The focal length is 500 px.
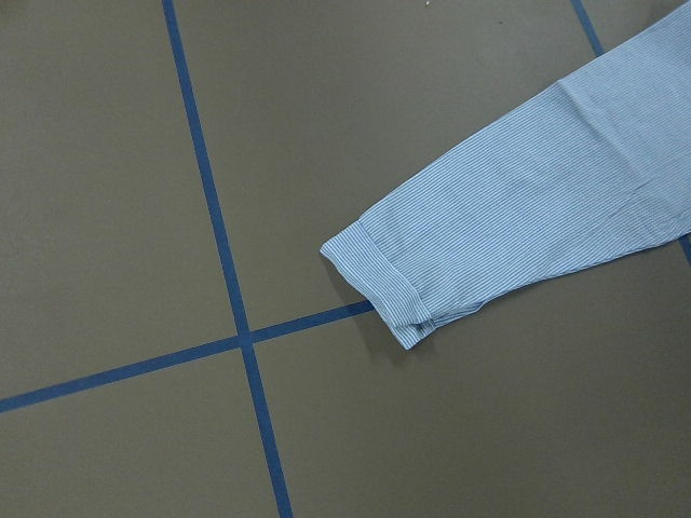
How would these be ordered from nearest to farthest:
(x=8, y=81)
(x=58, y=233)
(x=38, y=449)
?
(x=38, y=449)
(x=58, y=233)
(x=8, y=81)

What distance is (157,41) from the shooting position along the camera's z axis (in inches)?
18.70

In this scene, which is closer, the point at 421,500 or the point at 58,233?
the point at 421,500

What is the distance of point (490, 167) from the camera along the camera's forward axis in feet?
1.50

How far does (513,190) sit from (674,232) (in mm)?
151

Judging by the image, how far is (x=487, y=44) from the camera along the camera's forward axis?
493mm

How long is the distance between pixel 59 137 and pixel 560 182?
45.3 centimetres

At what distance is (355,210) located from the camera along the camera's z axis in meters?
0.45

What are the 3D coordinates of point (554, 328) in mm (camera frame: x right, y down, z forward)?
(177, 57, 427)

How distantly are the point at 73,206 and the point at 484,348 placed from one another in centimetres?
36.9

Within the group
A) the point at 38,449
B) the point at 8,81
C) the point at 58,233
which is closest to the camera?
the point at 38,449

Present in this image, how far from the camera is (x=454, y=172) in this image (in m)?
0.46

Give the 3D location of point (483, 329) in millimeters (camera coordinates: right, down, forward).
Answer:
(116, 57, 424)

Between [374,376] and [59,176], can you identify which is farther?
[59,176]

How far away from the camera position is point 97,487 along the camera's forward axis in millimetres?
378

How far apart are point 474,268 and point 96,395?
32.4 centimetres

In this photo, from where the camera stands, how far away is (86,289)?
414 millimetres

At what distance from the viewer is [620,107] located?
48.2 cm

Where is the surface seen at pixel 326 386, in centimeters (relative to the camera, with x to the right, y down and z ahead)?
(-1.6, 10.1, 40.5)

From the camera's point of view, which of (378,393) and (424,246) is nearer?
(378,393)

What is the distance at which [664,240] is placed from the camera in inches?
17.75

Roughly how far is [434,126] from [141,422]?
35.7 cm

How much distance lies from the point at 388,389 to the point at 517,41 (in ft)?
1.18
